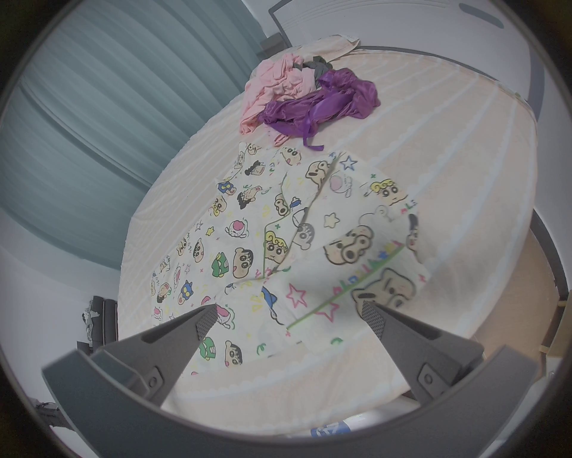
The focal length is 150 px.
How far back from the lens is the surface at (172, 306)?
11.4 inches
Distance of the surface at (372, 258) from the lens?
5.6 inches
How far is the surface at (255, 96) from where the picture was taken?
14.8 inches
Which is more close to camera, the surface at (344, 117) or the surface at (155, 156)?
the surface at (344, 117)
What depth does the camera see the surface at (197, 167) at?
20.7 inches
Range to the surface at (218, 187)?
13.1 inches
